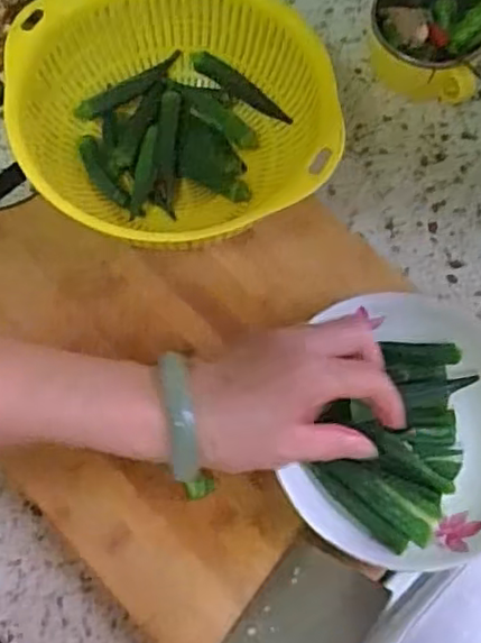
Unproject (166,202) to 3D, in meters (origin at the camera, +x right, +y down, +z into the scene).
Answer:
(-0.054, -0.087, 0.525)

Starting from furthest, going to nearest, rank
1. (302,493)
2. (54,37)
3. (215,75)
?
(215,75) > (54,37) > (302,493)

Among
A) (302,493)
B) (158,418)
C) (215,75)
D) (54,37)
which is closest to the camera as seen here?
(158,418)

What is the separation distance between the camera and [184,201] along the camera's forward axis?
1.715 feet

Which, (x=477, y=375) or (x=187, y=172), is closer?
(x=477, y=375)

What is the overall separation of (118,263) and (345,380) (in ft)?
0.73

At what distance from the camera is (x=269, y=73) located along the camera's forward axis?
53.2cm

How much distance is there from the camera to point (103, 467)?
47.7 centimetres

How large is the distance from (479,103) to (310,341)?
1.095 feet

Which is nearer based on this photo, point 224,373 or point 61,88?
point 224,373

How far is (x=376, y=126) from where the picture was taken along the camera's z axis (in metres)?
0.59

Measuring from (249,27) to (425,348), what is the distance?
26.1 centimetres

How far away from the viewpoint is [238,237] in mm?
530

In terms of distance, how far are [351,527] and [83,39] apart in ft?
1.25

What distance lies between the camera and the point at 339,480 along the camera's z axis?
445 mm

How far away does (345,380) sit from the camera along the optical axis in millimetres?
378

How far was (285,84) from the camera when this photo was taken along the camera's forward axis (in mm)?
528

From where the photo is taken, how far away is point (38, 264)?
529 millimetres

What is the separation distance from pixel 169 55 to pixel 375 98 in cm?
17.8

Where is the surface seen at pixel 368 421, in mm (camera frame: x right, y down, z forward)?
(79, 62, 451)

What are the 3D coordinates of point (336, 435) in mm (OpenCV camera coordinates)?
(53, 62, 397)

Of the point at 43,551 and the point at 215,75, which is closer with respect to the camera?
the point at 43,551

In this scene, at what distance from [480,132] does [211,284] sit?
0.26 m
